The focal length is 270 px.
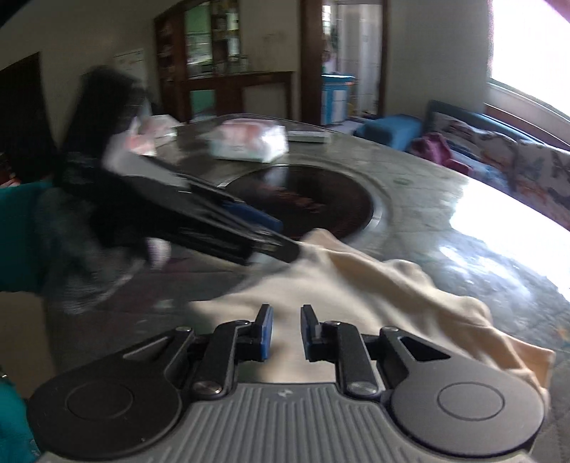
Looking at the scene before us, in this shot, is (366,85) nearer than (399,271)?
No

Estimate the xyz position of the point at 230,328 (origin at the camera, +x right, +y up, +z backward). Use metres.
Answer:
(-0.021, -0.030, -0.093)

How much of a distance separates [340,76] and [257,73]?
4.143 ft

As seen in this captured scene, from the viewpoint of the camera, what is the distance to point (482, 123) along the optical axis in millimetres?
1249

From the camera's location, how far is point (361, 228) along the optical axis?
303mm

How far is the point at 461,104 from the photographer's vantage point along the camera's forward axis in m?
1.371

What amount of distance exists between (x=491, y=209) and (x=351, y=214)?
0.272 meters

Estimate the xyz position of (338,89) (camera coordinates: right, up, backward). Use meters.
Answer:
(0.661, 1.988, -2.855)

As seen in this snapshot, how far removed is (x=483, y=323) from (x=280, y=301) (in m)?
0.173

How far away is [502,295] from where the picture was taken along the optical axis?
210mm

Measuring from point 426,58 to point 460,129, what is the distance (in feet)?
2.033

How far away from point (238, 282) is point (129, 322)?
109 mm

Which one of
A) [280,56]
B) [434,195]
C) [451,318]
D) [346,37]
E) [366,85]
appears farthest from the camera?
[366,85]

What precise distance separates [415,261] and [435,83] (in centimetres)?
191.3

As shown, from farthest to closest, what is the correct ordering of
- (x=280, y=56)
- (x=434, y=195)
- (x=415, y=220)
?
(x=280, y=56) → (x=434, y=195) → (x=415, y=220)

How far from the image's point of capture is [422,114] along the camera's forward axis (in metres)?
1.603

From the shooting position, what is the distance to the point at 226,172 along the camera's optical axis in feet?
1.426

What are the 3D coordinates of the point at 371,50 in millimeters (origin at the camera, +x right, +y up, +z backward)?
(1396, 3236, -3290)

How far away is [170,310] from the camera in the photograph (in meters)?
0.213

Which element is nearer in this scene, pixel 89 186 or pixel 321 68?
pixel 89 186

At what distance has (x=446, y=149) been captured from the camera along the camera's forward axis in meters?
1.227

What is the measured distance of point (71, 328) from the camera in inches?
7.35

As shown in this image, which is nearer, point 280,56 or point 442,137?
point 442,137
